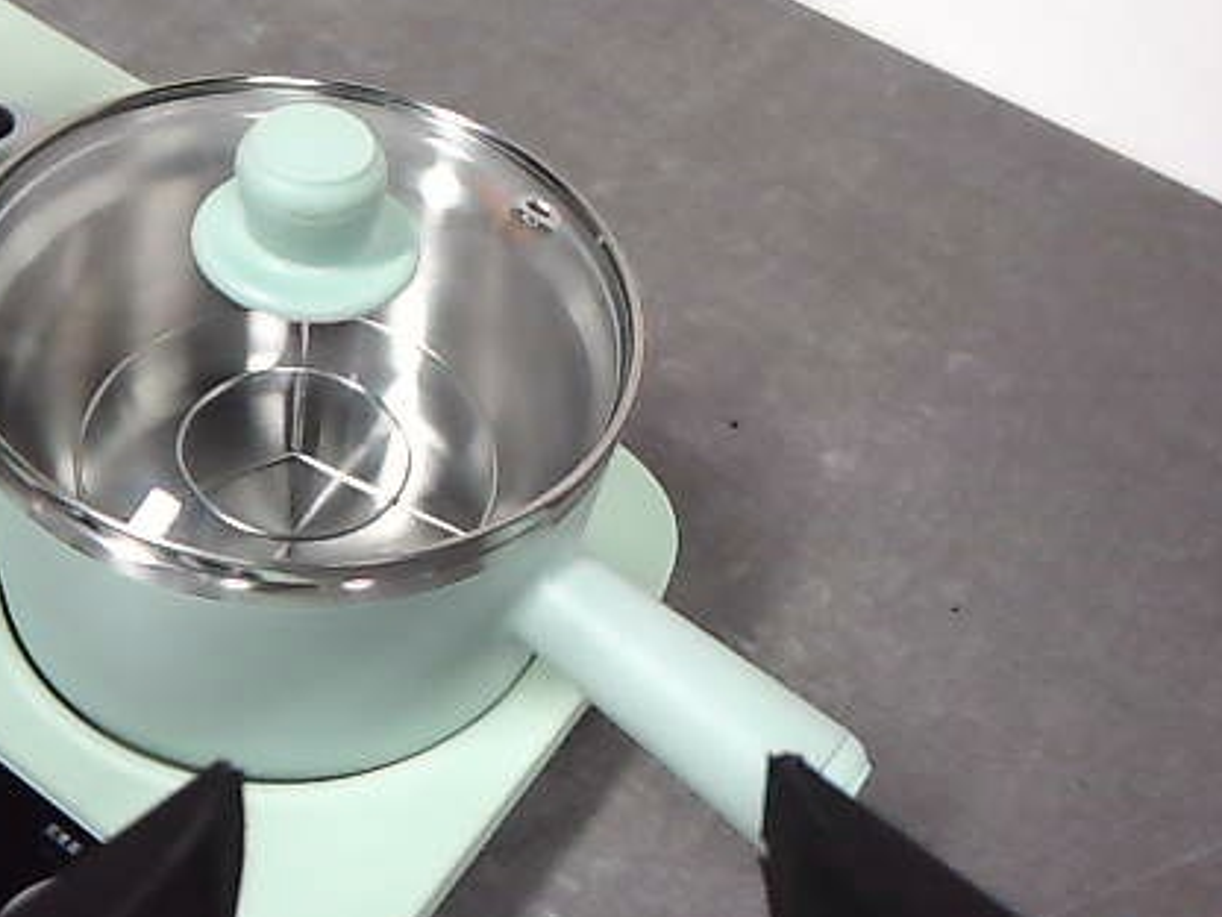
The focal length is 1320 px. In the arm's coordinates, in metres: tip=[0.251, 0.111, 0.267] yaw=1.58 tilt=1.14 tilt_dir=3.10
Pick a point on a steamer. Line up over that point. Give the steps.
Steamer: at (289, 418)
Where the gripper would land: below the picture
Gap right in the picture ≈ -0.040 m
Gap up in the picture ≈ 0.176 m
Picture right, in the arm's axes = (cos(yaw), sin(yaw)) = (cos(1.58), sin(1.58)) = (-0.009, 1.000)
Picture up, in the arm's axes = (-sin(yaw), cos(yaw)) = (-1.000, -0.009)
Move = gap right × picture right + gap up × picture up = -0.040 × (-0.009, 1.000) + 0.176 × (-1.000, -0.009) = (-0.176, -0.042) m
Target = tip + move = (0.251, 0.111) + (-0.176, -0.042) = (0.075, 0.069) m
Distance to move = √((-0.176)² + (-0.042)²) = 0.181 m
Lined up before moving (within 0.02 m)? 0.181 ≥ 0.02, so no
